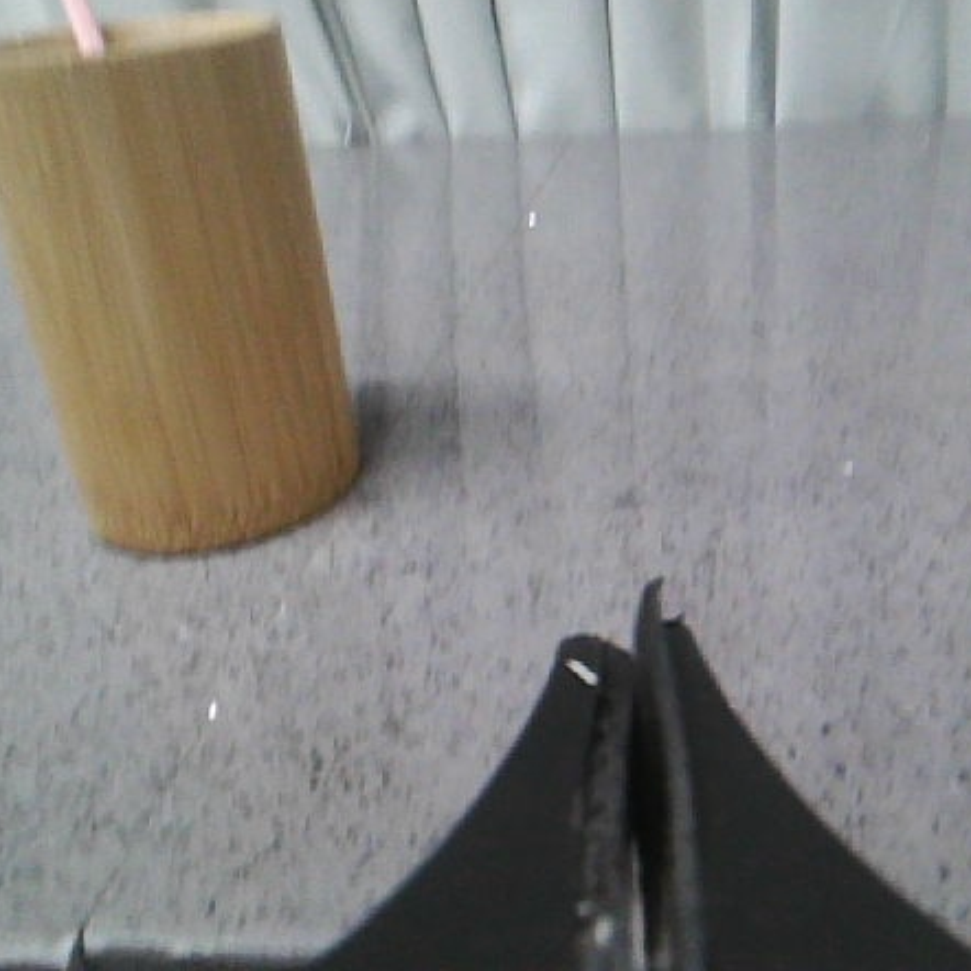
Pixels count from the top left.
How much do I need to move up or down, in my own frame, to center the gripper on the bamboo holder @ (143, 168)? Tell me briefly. Approximately 1.4 inches up.
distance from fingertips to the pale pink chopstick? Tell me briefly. Around 10.8 inches to the pale pink chopstick.
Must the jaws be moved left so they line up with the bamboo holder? yes
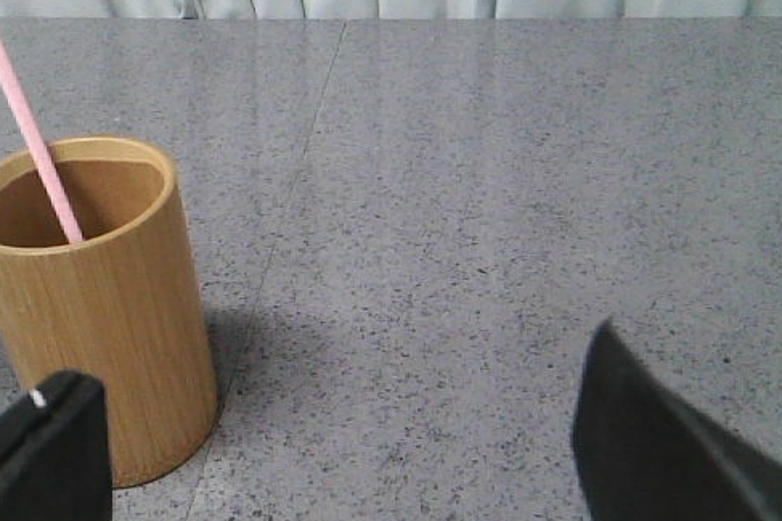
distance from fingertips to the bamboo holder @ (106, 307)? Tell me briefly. Around 7.5 inches to the bamboo holder.
